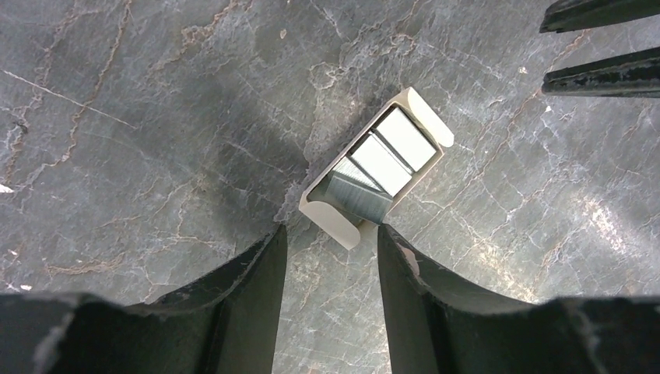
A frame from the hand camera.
For this image, is pixel (270,70) less than 20 cm away from the camera?

Yes.

Pixel (410,19) or pixel (319,328), which one's closer?

pixel (410,19)

How far into the scene is pixel (119,179), counting from the camera? (in cm) Round it. Digits only.

13

Can you tell how far pixel (229,72) is from the camera? (in cm) Round it. Digits only.

13

How far do you reckon pixel (119,179) is from pixel (229,72)? (in cm) Round it. Digits only.

6

Judging from the image, how far is pixel (410,19) from pixel (51,220)? (in cm) Round it. Digits only.

17

